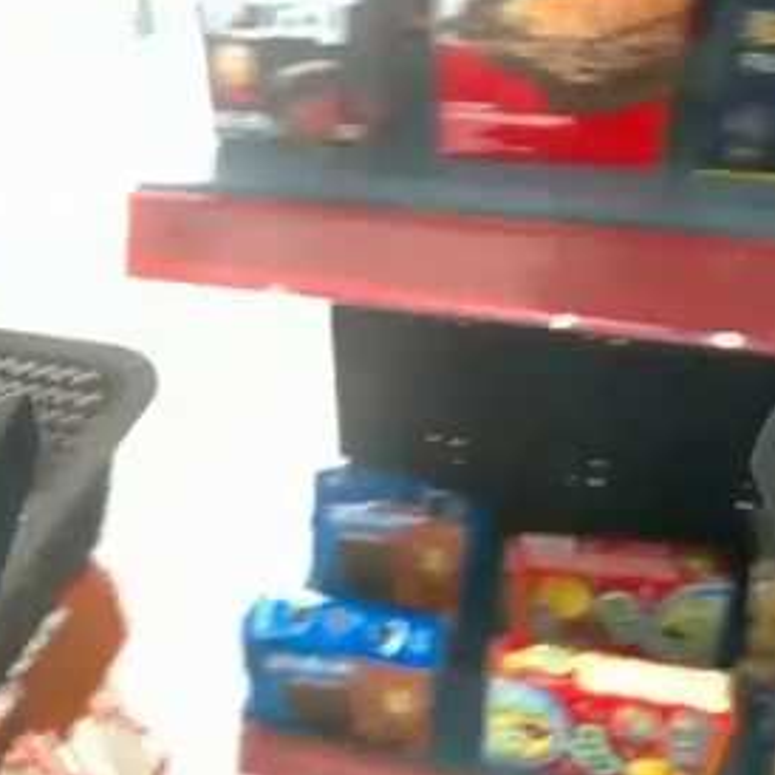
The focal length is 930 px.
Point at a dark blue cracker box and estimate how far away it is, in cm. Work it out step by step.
Location: (343, 657)
Edges: (244, 651), (430, 687)
Size in the image = √((430 − 244)² + (687 − 651)²) = 189 px
Physical size ≈ 12.6 cm
Distance = focal length × physical size / size in the image = 930 × 12.6 / 189 = 62.0 cm
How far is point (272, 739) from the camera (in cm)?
65.2
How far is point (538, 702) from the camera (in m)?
0.573
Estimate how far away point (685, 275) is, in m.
0.352
